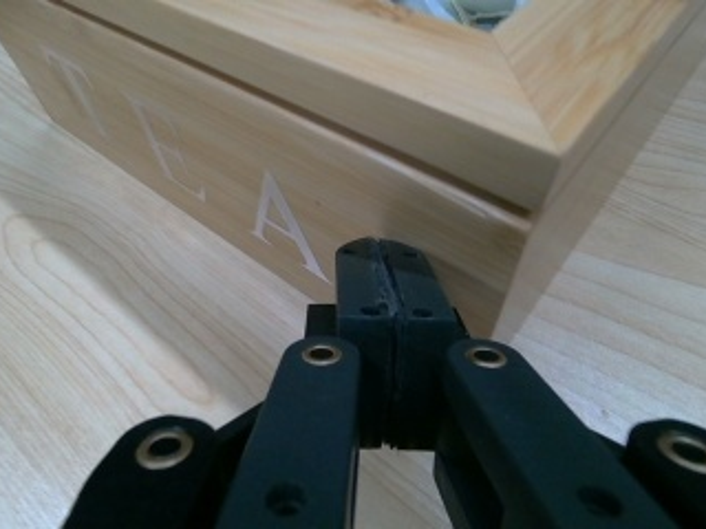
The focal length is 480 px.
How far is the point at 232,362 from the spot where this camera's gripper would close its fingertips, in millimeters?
58

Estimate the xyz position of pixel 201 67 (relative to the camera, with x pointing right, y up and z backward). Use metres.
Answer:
(-0.035, 0.046, -0.110)

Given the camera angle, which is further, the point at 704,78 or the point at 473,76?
the point at 704,78

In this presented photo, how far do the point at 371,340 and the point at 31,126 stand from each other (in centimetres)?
23.1

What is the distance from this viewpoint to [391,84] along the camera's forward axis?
0.076 m

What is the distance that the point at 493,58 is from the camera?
0.078m

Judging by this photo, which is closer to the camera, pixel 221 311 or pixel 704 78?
pixel 221 311

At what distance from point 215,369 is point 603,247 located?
0.133 metres

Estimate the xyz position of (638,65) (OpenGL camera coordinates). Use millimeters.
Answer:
(45, 32, -77)

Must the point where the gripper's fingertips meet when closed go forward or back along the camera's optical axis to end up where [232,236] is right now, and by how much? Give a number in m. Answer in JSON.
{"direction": "forward", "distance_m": 0.054}

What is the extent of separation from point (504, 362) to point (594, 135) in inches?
1.51

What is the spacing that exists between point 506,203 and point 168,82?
0.306 ft

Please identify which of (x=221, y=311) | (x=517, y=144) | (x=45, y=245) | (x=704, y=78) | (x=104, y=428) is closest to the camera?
(x=517, y=144)

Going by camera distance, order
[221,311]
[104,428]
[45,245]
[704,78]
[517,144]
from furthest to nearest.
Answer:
1. [704,78]
2. [45,245]
3. [221,311]
4. [104,428]
5. [517,144]

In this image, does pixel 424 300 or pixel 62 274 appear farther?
pixel 62 274

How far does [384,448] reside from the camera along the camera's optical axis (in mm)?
128

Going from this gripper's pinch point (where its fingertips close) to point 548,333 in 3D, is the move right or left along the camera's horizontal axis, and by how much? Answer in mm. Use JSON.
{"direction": "right", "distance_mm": 54}

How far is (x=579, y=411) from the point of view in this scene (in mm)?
132

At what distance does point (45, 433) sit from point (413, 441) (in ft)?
0.376

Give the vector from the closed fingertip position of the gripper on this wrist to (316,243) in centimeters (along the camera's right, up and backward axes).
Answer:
(-1.5, 1.2, -1.5)

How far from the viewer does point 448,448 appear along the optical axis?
0.077 m

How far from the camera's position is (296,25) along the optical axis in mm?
89

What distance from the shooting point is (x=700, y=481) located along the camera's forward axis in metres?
0.053

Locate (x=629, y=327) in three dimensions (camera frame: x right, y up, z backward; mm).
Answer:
(83, -19, -146)

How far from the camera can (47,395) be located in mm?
143

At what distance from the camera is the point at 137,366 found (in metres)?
0.147

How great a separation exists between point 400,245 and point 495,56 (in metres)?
0.035
